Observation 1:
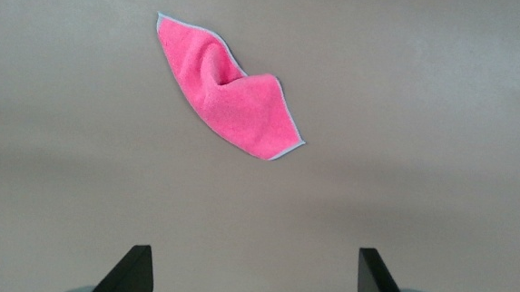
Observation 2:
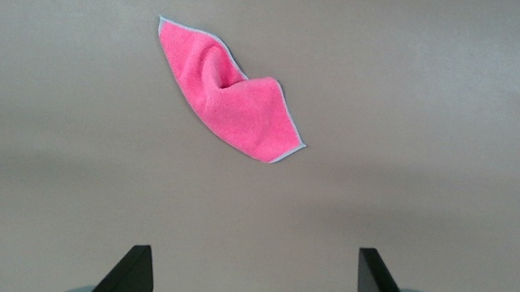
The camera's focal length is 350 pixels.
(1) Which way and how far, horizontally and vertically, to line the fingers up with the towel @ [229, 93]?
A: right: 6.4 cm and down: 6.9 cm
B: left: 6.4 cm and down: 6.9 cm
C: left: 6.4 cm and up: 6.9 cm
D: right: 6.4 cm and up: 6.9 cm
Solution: C
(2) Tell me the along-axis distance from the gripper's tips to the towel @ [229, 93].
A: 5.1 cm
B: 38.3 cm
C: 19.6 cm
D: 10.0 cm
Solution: B
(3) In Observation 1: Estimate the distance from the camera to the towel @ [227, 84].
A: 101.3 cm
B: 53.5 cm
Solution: B
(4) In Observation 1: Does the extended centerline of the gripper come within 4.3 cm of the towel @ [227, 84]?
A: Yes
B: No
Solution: B
